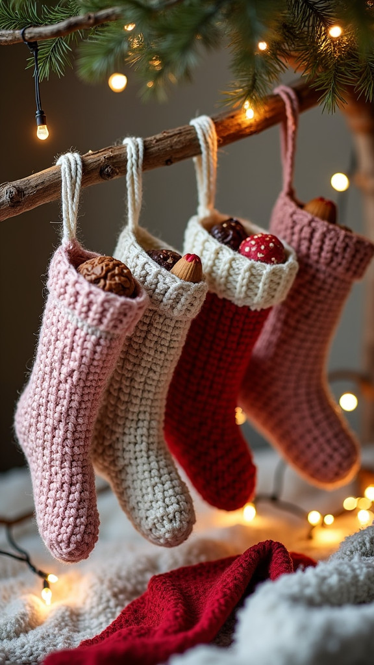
Is distance camera to the crochet stocking located at (x=146, y=388) smaller than 0.34 metres?
Answer: No
Find the depth of the stocking cuff located at (x=239, y=267). Use metres. No need to be exact. Tell me briefly.
Answer: Somewhere near 0.53 metres.
quick q: the dusty pink crochet stocking located at (x=72, y=386) farther from cam than the surface at (x=260, y=354)?
Answer: No
